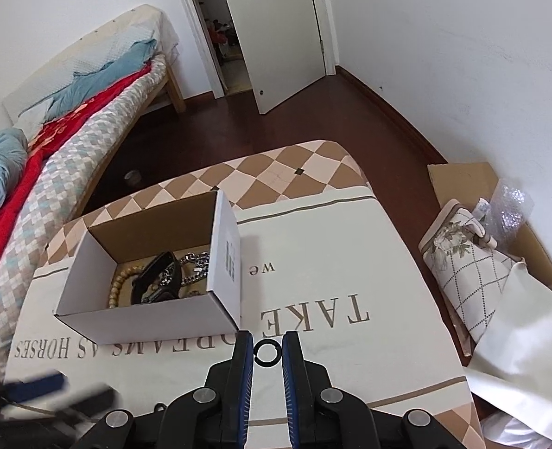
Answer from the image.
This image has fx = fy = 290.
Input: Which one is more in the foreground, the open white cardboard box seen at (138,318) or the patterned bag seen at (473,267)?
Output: open white cardboard box
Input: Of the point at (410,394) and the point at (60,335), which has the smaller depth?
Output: point at (410,394)
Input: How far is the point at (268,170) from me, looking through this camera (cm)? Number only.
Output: 40.8
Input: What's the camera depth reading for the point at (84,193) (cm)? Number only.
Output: 67.0
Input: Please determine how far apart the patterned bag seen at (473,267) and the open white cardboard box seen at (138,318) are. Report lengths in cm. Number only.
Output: 59.6
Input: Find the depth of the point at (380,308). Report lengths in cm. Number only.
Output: 23.6
